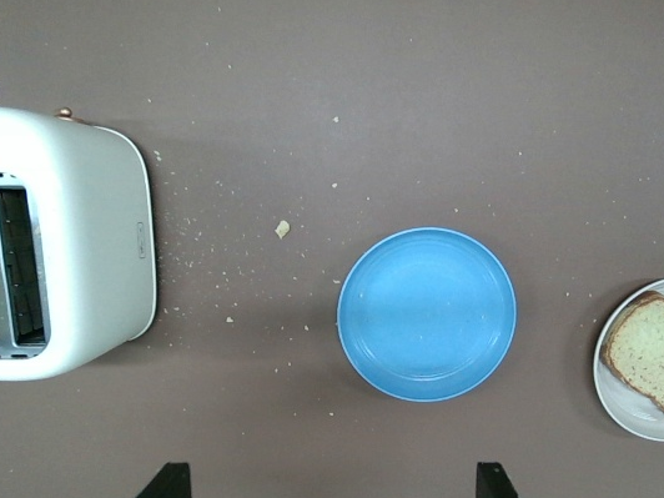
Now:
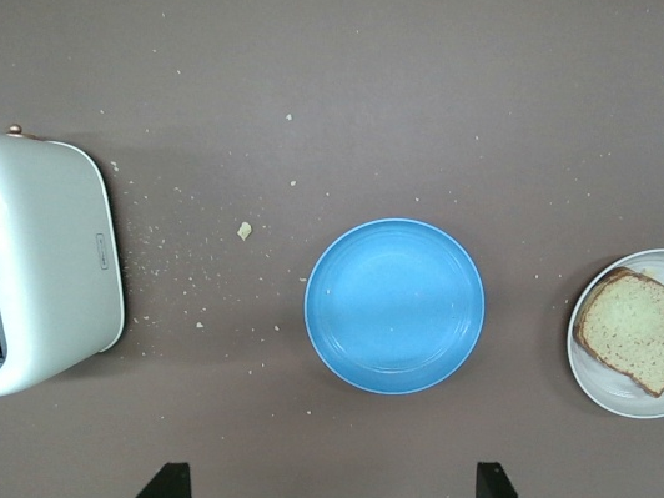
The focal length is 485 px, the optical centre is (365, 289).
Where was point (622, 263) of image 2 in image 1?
[653, 287]
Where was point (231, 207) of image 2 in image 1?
[271, 205]
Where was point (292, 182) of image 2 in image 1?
[334, 184]
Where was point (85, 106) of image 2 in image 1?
[133, 94]
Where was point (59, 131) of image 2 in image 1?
[106, 117]
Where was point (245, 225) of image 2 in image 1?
[283, 223]
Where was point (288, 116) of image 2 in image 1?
[335, 119]
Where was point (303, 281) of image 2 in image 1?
[337, 283]
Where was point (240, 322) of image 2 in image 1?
[270, 320]
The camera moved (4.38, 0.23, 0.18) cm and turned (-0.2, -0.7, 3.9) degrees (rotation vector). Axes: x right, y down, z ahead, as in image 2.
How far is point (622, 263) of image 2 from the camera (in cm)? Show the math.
Same point in image 1: (653, 287)
Lens distortion: small
Without the rotation = (653, 287) rotated by (0.2, 0.7, -3.9) degrees = (660, 265)
Shift in x = 660 - 622 = 38 px
Pixels from centre = 660 - 365 = 295 px
Depth = (focal length * move right - pixels from centre * move ahead) / shift = (485 * 4.38 - 295 * 0.18) / 38 = (2124.3 - 53.1) / 38 = 2071.2 / 38 = 54.5 cm
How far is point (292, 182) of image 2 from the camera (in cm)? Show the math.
Same point in image 1: (334, 184)
Lens distortion: small
Without the rotation = (334, 184) rotated by (0.2, 0.7, -3.9) degrees = (333, 184)
Shift in x = 333 - 292 = 41 px
Pixels from centre = 333 - 365 = -32 px
Depth = (focal length * move right - pixels from centre * move ahead) / shift = (485 * 4.38 - (-32) * 0.18) / 41 = (2124.3 - (-5.76)) / 41 = 2130.06 / 41 = 52.0 cm
